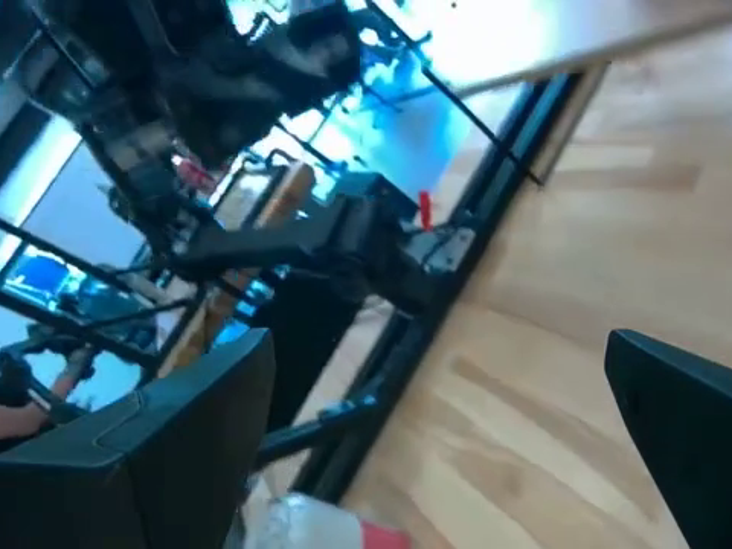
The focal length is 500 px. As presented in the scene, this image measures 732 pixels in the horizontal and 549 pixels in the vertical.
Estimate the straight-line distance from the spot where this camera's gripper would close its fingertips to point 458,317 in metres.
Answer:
0.43

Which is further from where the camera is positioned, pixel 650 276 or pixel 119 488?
pixel 650 276

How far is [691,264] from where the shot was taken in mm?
335

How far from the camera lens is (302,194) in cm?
155.2

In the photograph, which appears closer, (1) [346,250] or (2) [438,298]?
(1) [346,250]

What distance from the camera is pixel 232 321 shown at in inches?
62.23

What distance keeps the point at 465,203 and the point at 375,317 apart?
0.19 m

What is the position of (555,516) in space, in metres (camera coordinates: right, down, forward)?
(0.128, 0.162, 0.324)

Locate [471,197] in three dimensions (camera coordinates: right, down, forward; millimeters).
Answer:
(130, -94, 599)

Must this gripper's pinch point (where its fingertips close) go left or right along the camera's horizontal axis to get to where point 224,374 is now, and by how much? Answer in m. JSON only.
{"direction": "left", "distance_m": 0.043}

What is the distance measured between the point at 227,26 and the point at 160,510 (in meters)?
0.32

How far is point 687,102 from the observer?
16.31 inches

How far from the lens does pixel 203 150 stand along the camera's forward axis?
0.30 metres

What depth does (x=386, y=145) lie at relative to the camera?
3570mm

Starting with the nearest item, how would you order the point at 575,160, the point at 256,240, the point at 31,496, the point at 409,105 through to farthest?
the point at 31,496
the point at 575,160
the point at 256,240
the point at 409,105

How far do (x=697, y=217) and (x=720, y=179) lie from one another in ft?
0.11

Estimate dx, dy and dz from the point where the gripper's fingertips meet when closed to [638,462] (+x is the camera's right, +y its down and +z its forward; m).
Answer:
(0.151, 0.100, 0.189)

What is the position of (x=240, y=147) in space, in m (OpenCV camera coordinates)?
(-0.072, -0.074, 0.296)

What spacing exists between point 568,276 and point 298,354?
123.7 centimetres

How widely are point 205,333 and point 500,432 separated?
1370 millimetres

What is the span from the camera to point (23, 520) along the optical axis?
4.7 centimetres

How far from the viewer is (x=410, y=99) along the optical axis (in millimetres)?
3653

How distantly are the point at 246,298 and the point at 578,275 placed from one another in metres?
1.26

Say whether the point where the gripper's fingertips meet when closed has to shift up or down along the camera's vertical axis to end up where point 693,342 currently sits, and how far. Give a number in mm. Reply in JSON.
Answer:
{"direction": "down", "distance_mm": 26}

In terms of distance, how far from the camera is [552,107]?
0.57 metres

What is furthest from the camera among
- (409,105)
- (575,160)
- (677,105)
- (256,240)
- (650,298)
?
(409,105)

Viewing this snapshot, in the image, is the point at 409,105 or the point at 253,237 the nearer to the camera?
the point at 253,237
